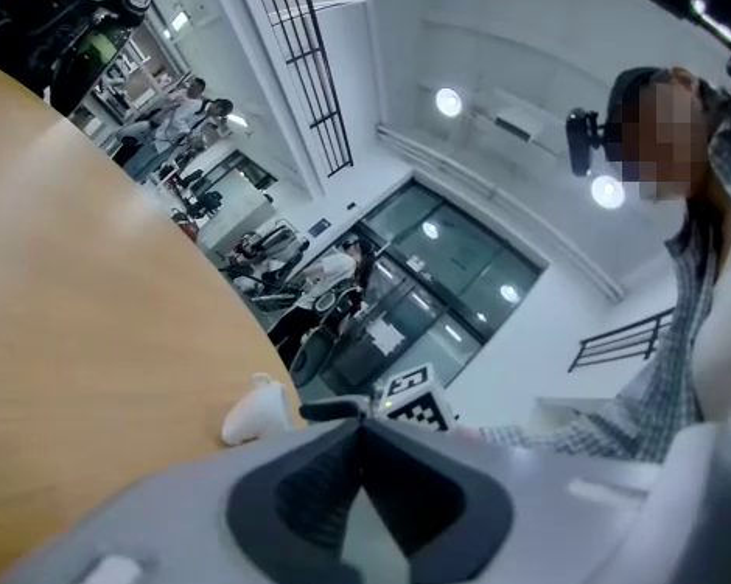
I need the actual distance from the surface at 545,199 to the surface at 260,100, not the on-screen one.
Approx. 3.26 m

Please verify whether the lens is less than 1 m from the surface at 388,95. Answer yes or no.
No

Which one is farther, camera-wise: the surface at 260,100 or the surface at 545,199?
The surface at 545,199

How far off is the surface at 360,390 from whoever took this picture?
Approx. 2.29 m

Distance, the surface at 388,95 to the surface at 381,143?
Approx. 0.73 m

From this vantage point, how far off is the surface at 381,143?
Approx. 3.27 m

